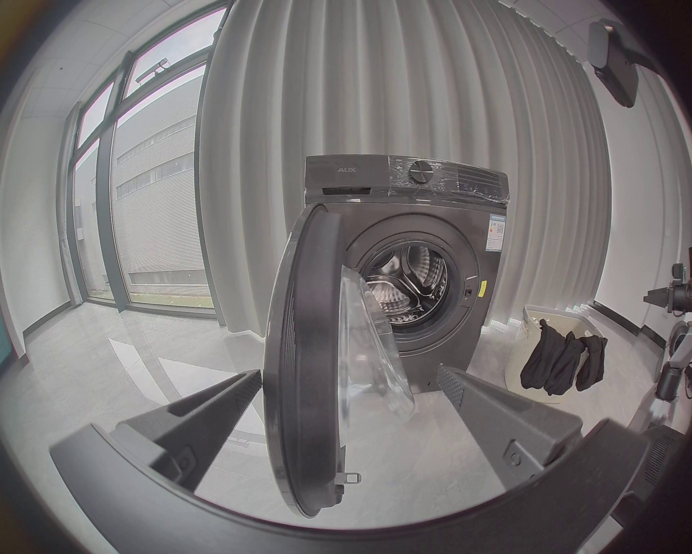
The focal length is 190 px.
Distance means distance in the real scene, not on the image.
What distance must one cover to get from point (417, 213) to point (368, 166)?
17.3 centimetres

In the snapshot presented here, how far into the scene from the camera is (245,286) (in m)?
0.940

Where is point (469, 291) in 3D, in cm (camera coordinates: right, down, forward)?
(38.3, 4.5, 51.7)

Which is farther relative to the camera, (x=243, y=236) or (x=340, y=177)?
(x=243, y=236)

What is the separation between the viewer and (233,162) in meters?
0.732

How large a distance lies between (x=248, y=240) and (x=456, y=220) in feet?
2.830

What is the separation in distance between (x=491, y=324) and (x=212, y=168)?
6.345 feet

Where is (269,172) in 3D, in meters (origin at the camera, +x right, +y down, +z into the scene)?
(-0.357, -0.488, 0.770)

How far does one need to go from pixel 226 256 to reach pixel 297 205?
48.2 cm

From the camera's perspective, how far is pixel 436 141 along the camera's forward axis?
0.751 meters

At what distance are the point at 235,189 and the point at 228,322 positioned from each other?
2.475 feet

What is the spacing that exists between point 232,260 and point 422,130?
1186 mm

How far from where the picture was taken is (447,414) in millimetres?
556

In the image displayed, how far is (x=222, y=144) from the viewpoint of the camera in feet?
2.292

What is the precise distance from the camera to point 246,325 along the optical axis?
1.050m

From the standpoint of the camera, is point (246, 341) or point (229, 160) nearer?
point (229, 160)

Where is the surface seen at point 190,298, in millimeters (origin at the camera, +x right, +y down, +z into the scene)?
(-1295, 179, 1289)

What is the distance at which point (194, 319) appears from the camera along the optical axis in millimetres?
1203

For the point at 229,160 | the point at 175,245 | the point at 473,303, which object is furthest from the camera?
the point at 175,245

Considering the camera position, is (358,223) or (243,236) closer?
(358,223)

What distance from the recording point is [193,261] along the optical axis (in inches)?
45.89

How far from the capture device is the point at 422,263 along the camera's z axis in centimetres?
79.1

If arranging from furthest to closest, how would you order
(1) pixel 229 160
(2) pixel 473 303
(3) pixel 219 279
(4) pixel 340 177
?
1. (3) pixel 219 279
2. (1) pixel 229 160
3. (2) pixel 473 303
4. (4) pixel 340 177
